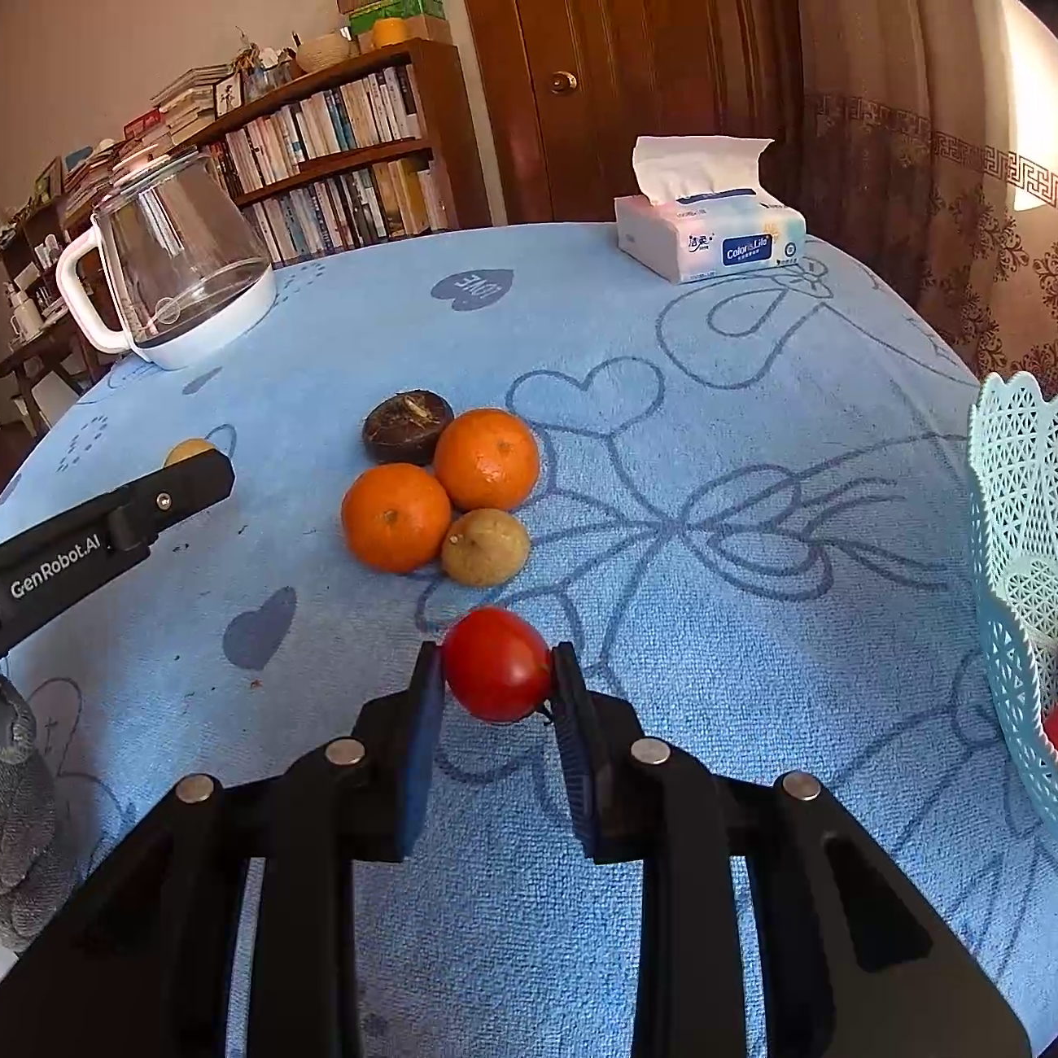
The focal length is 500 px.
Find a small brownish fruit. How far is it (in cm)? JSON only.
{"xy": [487, 535], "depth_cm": 15.8}
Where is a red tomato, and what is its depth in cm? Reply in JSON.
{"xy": [496, 664], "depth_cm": 10.8}
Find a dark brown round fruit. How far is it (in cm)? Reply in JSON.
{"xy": [407, 426], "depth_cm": 20.7}
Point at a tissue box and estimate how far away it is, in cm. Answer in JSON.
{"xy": [710, 225], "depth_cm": 26.7}
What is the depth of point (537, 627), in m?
0.158
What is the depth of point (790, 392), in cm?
20.8
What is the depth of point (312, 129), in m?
0.920
